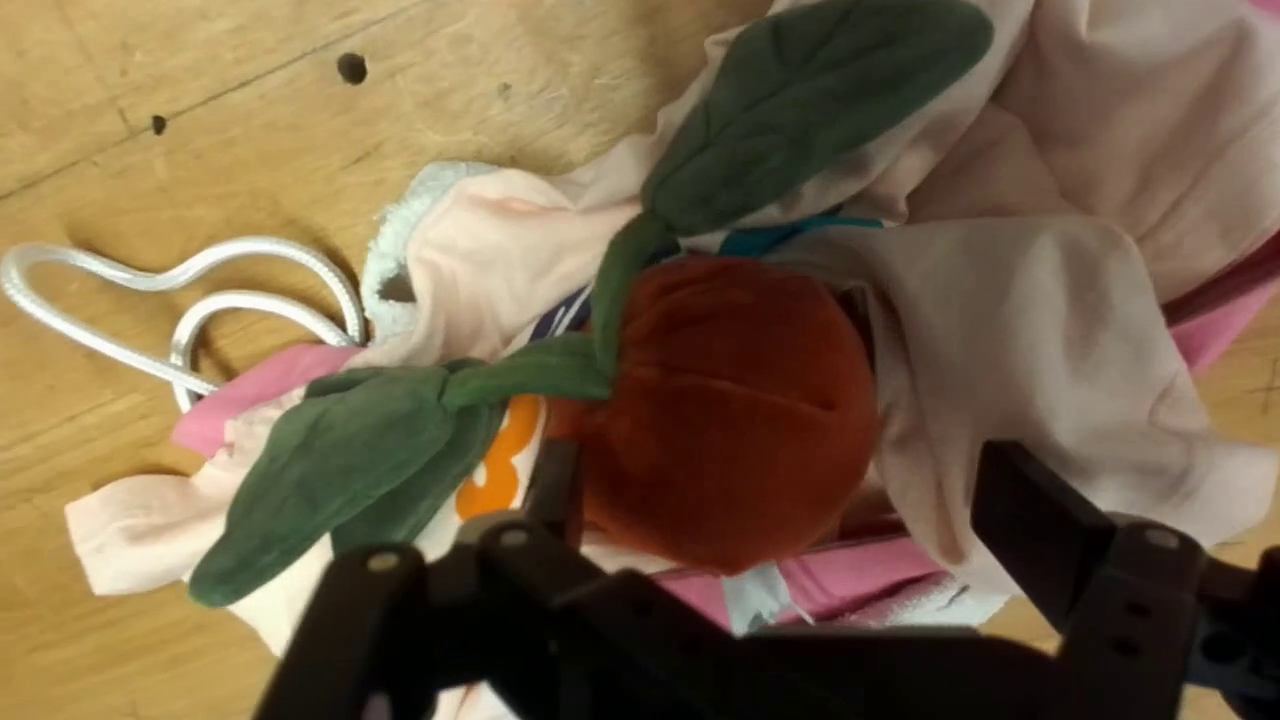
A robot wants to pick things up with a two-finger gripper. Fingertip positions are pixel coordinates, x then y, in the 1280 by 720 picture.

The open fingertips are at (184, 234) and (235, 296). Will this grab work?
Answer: Yes

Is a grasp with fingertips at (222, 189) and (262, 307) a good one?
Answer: Yes

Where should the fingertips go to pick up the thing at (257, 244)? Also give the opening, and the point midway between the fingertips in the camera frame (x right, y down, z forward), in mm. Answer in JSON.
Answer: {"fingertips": [[214, 206], [242, 304]], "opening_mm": 34, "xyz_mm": [-141, -37, 249]}

